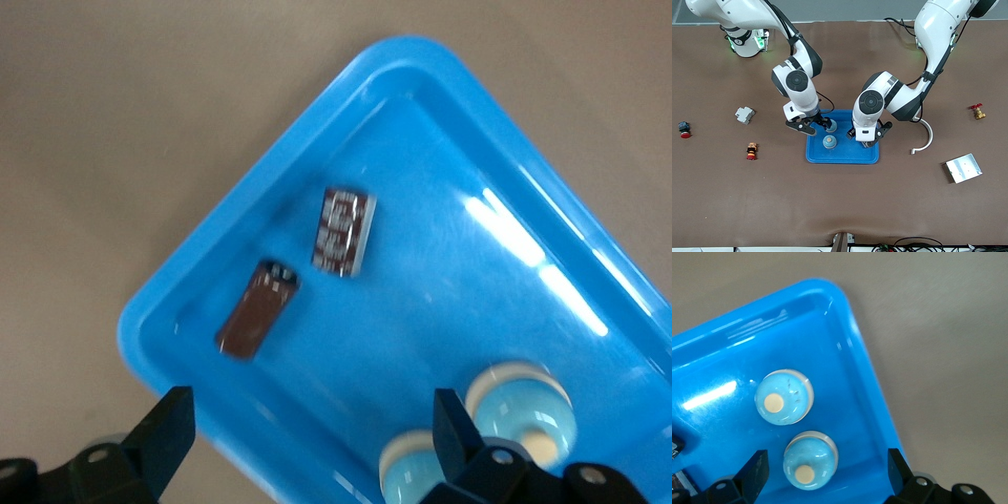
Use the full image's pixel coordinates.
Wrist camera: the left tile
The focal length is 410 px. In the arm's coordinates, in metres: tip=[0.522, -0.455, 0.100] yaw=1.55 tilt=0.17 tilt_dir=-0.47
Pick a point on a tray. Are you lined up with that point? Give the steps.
Tray: at (474, 263)
Where the gripper would land: (335, 313)
Gap right in the picture: about 0.086 m
Gap up in the picture: about 0.034 m
Picture right, in the arm's axes = (cos(yaw), sin(yaw)) = (cos(1.55), sin(1.55)) = (0.021, 1.000)
Picture up, in the arm's axes = (-sin(yaw), cos(yaw)) = (-1.000, 0.021)
Move = gap right * picture right + gap up * picture up = 0.086 * (0.021, 1.000) + 0.034 * (-1.000, 0.021) = (-0.032, 0.087) m
Target = tip + move = (0.522, -0.455) + (-0.032, 0.087) = (0.490, -0.368) m
Distance to move = sqrt((-0.032)^2 + 0.087^2) = 0.093 m
Lined up (within 0.02 m)? 0.093 >= 0.02, so no
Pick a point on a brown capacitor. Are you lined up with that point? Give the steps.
Brown capacitor: at (256, 310)
Where the gripper would land: (335, 313)
Gap right in the picture: about -0.044 m
Gap up in the picture: about 0.012 m
Picture right, in the arm's axes = (cos(yaw), sin(yaw)) = (cos(1.55), sin(1.55)) = (0.021, 1.000)
Picture up, in the arm's axes = (-sin(yaw), cos(yaw)) = (-1.000, 0.021)
Move = gap right * picture right + gap up * picture up = -0.044 * (0.021, 1.000) + 0.012 * (-1.000, 0.021) = (-0.013, -0.044) m
Target = tip + move = (0.522, -0.455) + (-0.013, -0.044) = (0.509, -0.499) m
Distance to move = sqrt((-0.013)^2 + (-0.044)^2) = 0.046 m
Lined up (within 0.02 m)? 0.046 >= 0.02, so no
